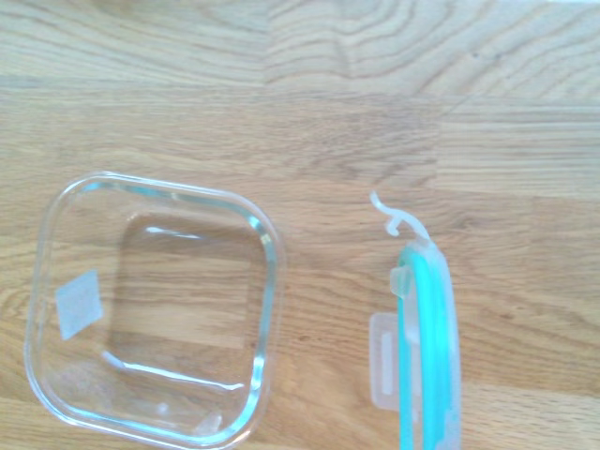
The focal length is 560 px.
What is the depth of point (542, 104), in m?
0.294
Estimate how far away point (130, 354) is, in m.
0.336
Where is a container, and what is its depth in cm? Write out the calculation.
Location: (151, 339)
Edge pixels: (32, 294), (277, 330)
Size in pixels = √((277 - 32)² + (330 - 294)²) = 248 px
True size ≈ 15.5 cm
Depth = focal length · true size / size in pixels = 560 · 15.5 / 248 = 35.0 cm
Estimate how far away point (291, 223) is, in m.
0.320
